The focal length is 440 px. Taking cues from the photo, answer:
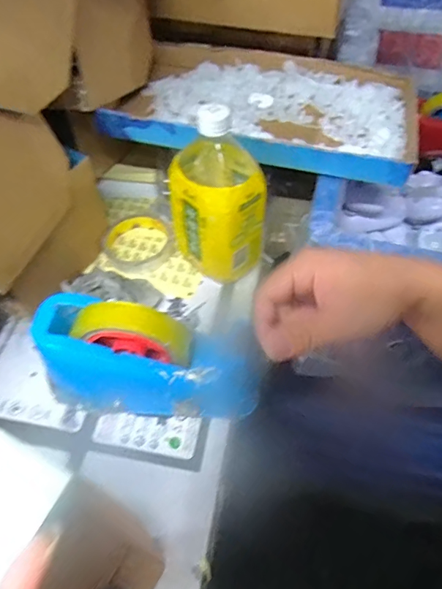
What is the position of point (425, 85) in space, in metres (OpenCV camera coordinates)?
(0.478, -0.489, 1.019)

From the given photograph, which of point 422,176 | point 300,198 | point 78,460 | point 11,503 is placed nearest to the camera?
point 11,503

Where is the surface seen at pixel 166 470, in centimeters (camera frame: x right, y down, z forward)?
(-5.1, 16.3, 40.3)

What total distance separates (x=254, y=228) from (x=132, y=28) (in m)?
0.280

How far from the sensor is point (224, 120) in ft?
1.327

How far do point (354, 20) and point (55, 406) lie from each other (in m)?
0.745

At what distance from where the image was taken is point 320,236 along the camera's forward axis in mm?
440

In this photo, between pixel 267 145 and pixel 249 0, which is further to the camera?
pixel 249 0

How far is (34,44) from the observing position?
367mm

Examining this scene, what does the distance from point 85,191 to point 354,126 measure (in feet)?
1.086

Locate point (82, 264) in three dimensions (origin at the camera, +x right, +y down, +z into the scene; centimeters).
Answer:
(-16.9, -3.7, 53.2)

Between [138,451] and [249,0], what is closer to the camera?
[138,451]

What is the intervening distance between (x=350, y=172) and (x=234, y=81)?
0.214m

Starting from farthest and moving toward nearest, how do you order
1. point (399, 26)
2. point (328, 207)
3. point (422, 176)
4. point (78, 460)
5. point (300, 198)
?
point (399, 26) > point (422, 176) > point (300, 198) > point (328, 207) > point (78, 460)

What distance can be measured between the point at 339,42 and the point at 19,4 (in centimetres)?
49.5

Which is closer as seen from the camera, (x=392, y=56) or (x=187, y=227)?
(x=187, y=227)

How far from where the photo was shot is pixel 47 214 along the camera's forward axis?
0.448 m

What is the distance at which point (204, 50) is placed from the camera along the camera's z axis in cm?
60.0

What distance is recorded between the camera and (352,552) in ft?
1.506

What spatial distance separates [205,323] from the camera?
1.658ft

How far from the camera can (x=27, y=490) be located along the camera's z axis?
0.134m

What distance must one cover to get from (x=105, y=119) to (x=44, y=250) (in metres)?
0.170

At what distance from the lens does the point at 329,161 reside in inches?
18.75
